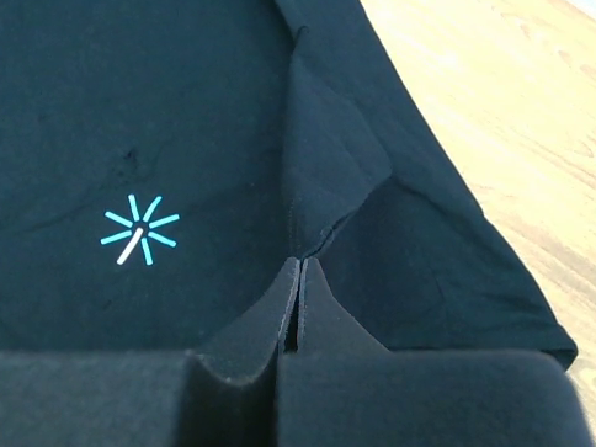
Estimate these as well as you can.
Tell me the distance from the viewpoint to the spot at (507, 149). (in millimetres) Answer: 390 mm.
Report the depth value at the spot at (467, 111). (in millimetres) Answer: 397 mm.
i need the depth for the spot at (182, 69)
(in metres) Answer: 0.380 m.
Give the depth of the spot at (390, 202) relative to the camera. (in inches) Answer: 13.7 in.
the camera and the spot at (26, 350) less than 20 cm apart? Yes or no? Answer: No.
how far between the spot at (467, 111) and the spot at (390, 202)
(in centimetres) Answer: 11.9 cm.
